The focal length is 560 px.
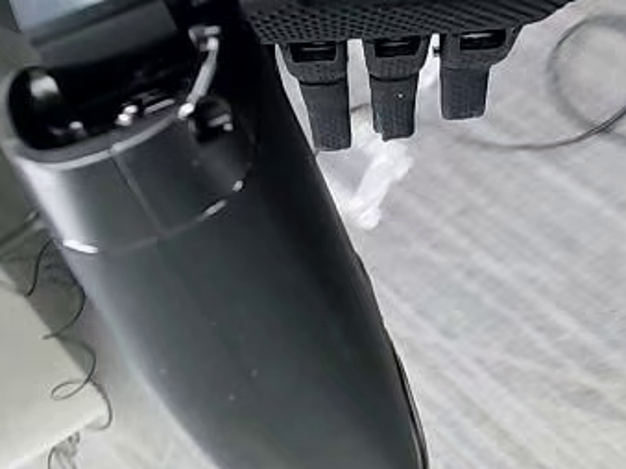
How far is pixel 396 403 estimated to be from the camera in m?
0.108

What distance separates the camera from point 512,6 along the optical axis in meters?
0.076

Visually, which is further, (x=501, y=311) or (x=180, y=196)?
(x=501, y=311)

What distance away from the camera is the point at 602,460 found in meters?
0.703

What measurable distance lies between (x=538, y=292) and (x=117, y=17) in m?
0.690

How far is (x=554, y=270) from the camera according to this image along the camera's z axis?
65.5 cm

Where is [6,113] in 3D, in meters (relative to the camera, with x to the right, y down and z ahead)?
(-0.037, -0.015, 0.067)

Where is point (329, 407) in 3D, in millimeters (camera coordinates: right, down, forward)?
(3, 29, 97)

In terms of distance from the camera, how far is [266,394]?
9.2 cm

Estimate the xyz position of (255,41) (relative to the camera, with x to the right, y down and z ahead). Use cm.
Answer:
(-0.8, -2.5, 7.1)

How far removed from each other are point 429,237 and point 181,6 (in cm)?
70.8

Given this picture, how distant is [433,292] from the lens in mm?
777

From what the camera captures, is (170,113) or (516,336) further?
(516,336)

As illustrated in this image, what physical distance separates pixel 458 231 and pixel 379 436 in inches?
25.11

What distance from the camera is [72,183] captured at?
6.6cm

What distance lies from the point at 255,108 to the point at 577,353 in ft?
2.302

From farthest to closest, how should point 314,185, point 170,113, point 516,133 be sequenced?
1. point 516,133
2. point 314,185
3. point 170,113

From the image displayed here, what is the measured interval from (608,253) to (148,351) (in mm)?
630

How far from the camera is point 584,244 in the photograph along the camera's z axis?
624 mm

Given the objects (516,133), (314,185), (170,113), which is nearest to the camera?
(170,113)

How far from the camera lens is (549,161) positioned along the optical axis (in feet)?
2.009

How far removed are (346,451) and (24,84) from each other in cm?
7.8

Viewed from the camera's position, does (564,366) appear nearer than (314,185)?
No
